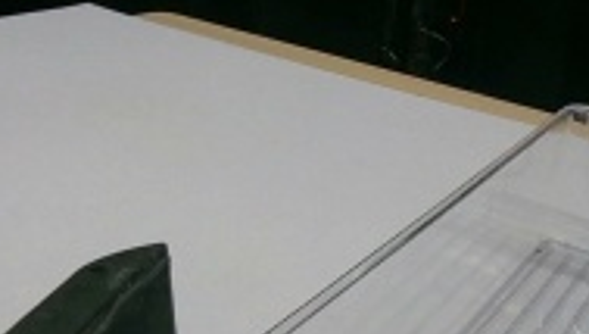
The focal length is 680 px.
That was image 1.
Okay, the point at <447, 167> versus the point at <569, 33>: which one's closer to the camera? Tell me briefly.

The point at <447, 167> is the nearer one.

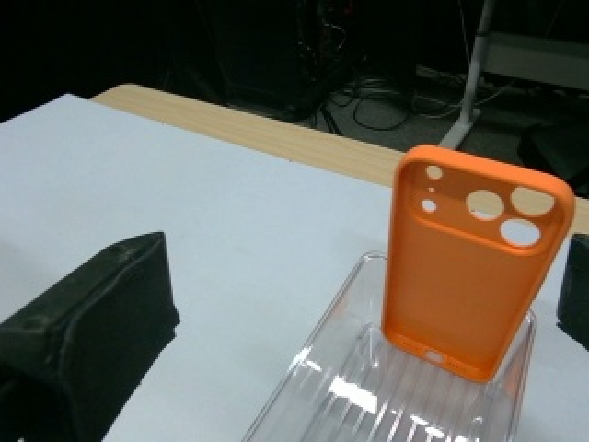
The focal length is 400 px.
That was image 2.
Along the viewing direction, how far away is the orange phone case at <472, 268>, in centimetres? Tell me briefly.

It's roughly 19.9 centimeters from the lens.

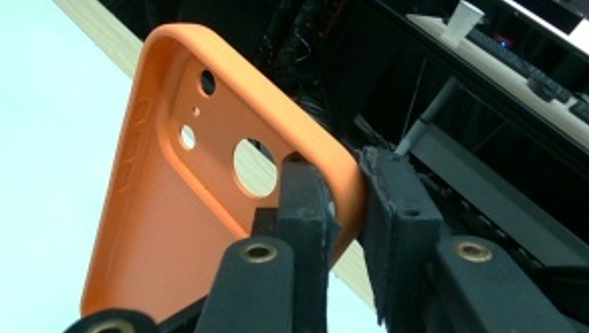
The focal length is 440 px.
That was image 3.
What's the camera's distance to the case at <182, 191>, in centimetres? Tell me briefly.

Approximately 12.0 centimeters.

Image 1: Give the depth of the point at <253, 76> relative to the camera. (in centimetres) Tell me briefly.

Estimated at 56.1 centimeters.

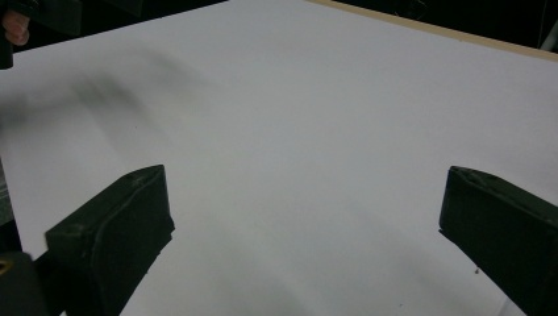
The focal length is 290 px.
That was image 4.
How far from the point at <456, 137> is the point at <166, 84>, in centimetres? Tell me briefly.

Straight line: 29.2 centimeters.

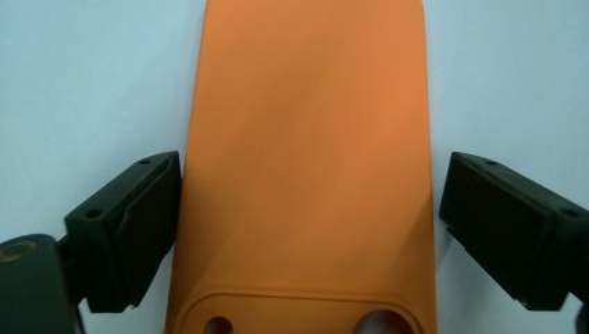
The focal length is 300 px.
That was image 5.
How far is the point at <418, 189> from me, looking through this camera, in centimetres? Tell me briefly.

That's 8.6 centimeters.

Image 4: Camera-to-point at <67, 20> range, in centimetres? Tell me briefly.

I'd estimate 18.6 centimeters.

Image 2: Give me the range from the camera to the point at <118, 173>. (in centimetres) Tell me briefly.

Roughly 45.9 centimeters from the viewpoint.

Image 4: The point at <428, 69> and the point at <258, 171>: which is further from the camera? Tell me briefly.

The farther one is the point at <428, 69>.

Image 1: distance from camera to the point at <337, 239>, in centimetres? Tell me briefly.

Somewhere near 34.1 centimeters.

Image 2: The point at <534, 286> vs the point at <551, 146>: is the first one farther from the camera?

no

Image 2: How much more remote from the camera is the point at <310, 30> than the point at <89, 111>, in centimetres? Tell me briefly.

111.4 centimeters more distance.

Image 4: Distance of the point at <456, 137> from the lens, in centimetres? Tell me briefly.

It's roughly 23.6 centimeters from the lens.

